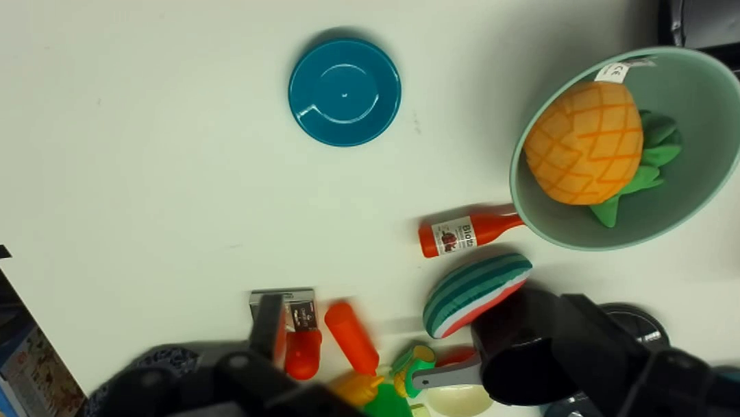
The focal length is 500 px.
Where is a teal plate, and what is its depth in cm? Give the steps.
Position in the image: (344, 93)
Edge pixels: (288, 92), (401, 92)
Size in the image = 401 - 288 = 113 px
Actual size ≈ 10.0 cm
Depth = focal length × actual size / size in the image = 500 × 10.0 / 113 = 44.2 cm
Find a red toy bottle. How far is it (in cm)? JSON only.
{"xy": [469, 232], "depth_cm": 49.3}
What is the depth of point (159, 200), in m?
0.531
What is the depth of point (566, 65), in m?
0.430
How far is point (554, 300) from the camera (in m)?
0.537
